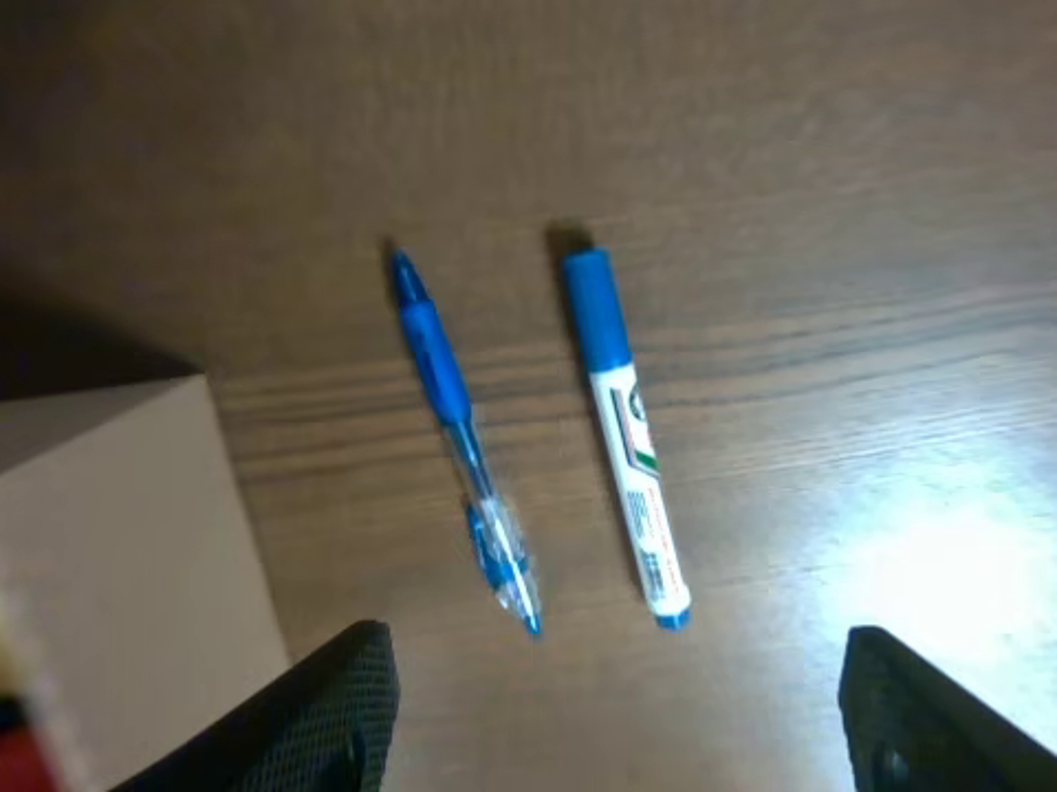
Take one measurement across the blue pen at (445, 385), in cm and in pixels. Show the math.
Physical size ≈ 14.3 cm
Edge pixels: (401, 251), (528, 633)
Size in pixels = √((528 − 401)² + (633 − 251)²) = 403 px
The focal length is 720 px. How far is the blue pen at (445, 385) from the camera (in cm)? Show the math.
Depth = focal length × physical size ÷ size in pixels = 720 × 14.3 ÷ 403 = 25.5 cm
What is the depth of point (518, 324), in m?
0.239
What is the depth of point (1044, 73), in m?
0.230
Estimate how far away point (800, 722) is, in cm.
29.3
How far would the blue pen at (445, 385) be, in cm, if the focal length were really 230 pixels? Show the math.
Depth = focal length × physical size ÷ size in pixels = 230 × 14.3 ÷ 403 = 8.2 cm
